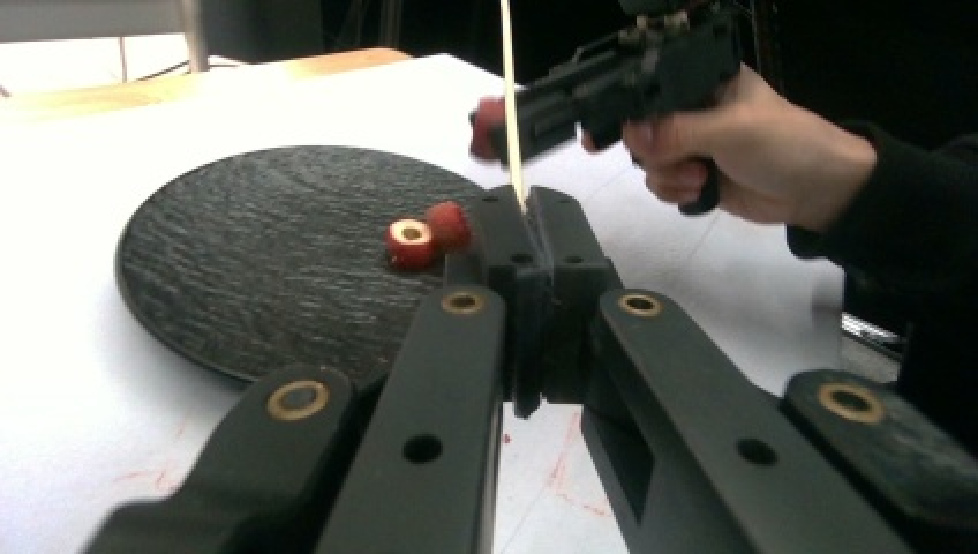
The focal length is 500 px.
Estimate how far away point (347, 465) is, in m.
0.061
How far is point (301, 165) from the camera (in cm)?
32.1
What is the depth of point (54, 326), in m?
0.212
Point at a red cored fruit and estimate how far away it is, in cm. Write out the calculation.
Position in the image: (411, 250)
Endpoints: (388, 244), (434, 244)
Size in pixels = 434 − 388 = 46 px
True size ≈ 2.5 cm
Depth = focal length × true size ÷ size in pixels = 500 × 2.5 ÷ 46 = 27.2 cm
